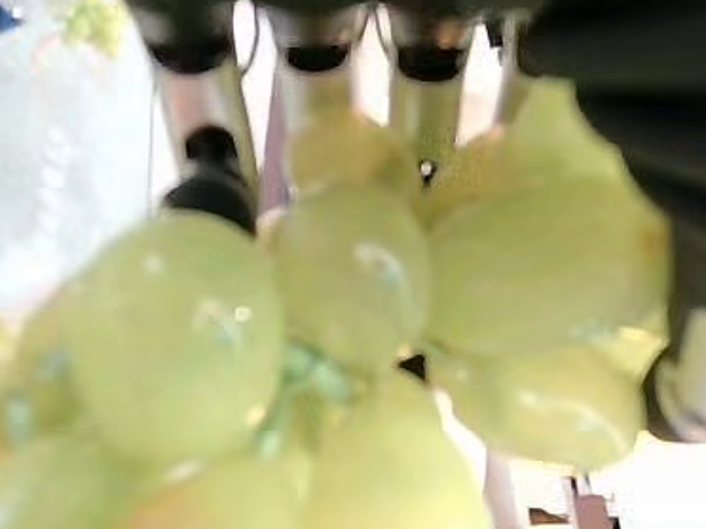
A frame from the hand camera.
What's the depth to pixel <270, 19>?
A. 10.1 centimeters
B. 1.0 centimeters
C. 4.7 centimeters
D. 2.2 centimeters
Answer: A. 10.1 centimeters
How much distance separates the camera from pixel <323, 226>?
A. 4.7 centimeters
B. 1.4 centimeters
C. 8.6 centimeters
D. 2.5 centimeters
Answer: C. 8.6 centimeters
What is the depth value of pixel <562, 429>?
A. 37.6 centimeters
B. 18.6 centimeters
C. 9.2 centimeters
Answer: C. 9.2 centimeters
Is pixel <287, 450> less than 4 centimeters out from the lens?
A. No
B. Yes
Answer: A. No
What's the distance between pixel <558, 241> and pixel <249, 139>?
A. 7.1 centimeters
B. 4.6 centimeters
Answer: A. 7.1 centimeters
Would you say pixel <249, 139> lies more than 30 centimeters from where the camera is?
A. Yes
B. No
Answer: B. No
